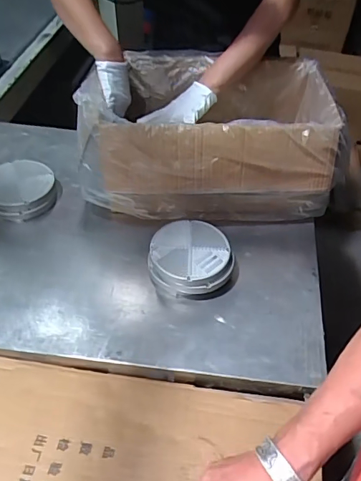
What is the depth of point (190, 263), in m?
0.763
